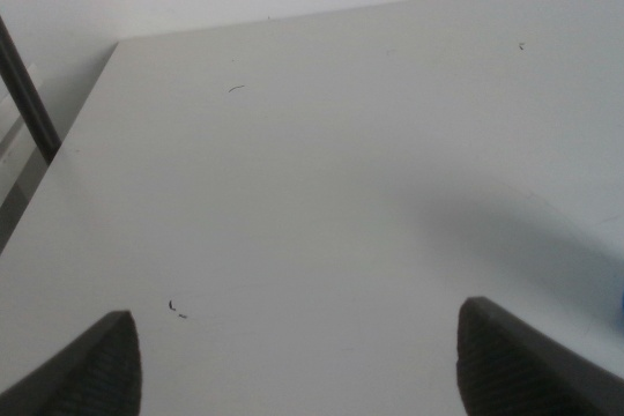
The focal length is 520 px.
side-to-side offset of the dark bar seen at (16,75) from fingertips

21.2cm left

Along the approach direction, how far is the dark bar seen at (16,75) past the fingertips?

approx. 31.6cm

